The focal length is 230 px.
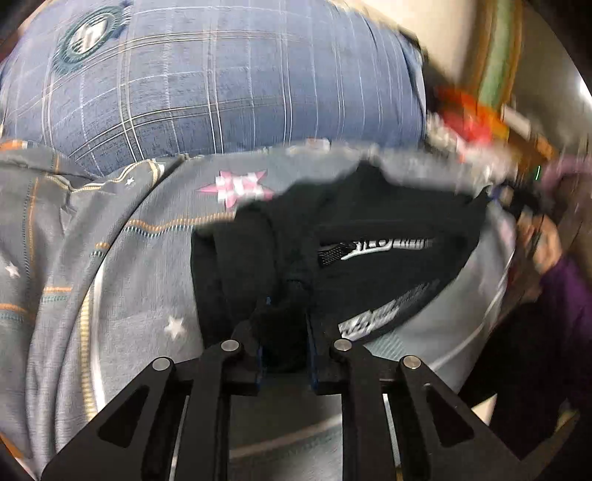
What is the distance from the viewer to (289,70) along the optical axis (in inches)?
14.57

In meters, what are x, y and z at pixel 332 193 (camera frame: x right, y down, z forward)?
(0.050, -0.053, 0.235)

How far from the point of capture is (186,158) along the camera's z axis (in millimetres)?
345

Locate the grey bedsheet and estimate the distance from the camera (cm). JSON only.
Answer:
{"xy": [122, 281], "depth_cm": 15.2}

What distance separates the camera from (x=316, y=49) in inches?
14.69

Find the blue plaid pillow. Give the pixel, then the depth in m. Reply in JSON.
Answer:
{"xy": [222, 85], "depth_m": 0.324}

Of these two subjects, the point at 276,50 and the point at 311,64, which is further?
the point at 311,64

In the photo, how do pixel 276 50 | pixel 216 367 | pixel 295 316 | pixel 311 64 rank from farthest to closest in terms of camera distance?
pixel 311 64, pixel 276 50, pixel 295 316, pixel 216 367

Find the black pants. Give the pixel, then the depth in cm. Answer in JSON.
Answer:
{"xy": [374, 259], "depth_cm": 13.8}

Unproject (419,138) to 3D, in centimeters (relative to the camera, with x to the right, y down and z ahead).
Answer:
(50.4, -39.7, 69.2)

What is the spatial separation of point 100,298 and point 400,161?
56.5cm

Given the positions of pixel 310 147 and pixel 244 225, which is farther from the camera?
pixel 310 147

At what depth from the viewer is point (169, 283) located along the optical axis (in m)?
0.166

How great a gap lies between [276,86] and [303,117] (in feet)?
0.312

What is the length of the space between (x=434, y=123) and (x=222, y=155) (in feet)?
2.731

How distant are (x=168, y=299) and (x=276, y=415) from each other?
11.4cm

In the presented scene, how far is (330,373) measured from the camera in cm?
6.7

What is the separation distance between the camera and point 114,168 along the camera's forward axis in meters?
0.301

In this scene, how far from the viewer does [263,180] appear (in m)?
0.294

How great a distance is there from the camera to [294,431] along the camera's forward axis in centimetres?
10.4
